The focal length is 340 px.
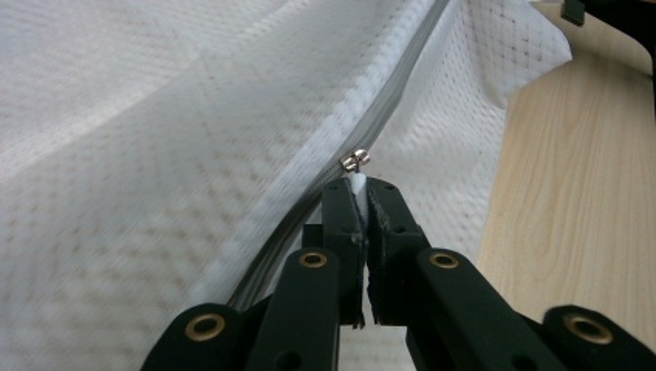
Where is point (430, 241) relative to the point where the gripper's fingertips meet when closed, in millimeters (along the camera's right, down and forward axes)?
(37, 18, 40)

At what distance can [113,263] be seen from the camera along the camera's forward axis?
100 millimetres

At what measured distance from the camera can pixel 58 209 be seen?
4.77 inches

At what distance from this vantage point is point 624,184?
0.209 metres

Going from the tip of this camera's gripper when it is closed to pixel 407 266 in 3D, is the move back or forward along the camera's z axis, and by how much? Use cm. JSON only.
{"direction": "back", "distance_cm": 4.0}

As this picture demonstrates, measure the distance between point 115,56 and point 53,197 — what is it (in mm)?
78

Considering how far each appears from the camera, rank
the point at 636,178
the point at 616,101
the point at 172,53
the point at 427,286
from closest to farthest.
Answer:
1. the point at 427,286
2. the point at 172,53
3. the point at 636,178
4. the point at 616,101

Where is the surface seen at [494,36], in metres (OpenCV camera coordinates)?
(0.095, -0.085, 0.190)

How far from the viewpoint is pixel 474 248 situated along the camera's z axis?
6.19 inches

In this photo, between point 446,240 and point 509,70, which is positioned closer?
point 446,240

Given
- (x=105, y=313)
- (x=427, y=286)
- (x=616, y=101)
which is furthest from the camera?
(x=616, y=101)

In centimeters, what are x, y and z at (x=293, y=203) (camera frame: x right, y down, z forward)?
(-1.0, 0.5, 9.7)

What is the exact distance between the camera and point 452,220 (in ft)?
0.532

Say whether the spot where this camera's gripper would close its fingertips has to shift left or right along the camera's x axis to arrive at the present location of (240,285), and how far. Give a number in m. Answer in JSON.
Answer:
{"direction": "left", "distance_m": 0.034}

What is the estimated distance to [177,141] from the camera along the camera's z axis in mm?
142

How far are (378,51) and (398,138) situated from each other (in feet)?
0.191

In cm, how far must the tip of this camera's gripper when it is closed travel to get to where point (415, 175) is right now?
6.6

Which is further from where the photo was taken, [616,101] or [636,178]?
[616,101]

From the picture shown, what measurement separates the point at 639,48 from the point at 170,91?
1.338 ft

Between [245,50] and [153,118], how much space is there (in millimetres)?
65

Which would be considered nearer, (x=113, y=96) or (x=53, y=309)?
(x=53, y=309)

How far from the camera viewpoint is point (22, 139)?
0.131 metres

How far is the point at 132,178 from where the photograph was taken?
12.7 cm

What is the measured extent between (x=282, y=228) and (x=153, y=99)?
0.103 metres

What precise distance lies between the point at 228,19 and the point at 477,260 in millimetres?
188

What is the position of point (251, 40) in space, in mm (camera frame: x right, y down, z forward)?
(-44, -82, 190)

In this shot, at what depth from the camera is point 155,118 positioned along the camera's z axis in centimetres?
14.9
